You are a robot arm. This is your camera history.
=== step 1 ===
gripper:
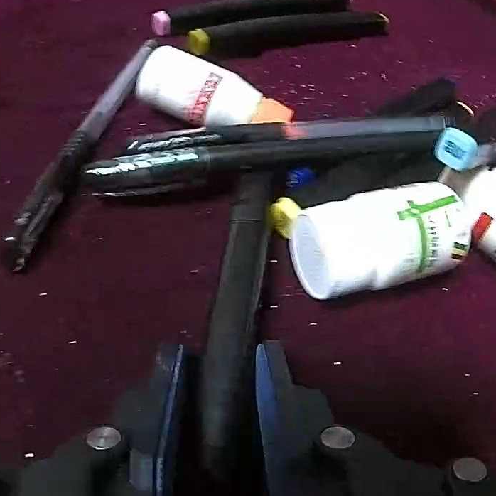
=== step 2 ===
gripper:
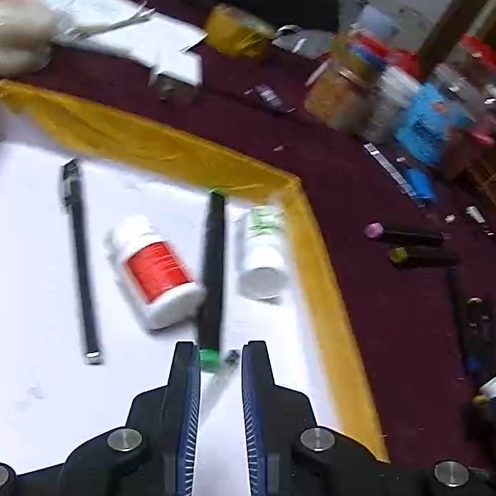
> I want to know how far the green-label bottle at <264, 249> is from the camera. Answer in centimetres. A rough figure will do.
27cm
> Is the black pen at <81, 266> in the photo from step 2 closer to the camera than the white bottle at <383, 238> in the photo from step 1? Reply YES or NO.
NO
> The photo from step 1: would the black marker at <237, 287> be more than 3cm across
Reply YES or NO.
NO
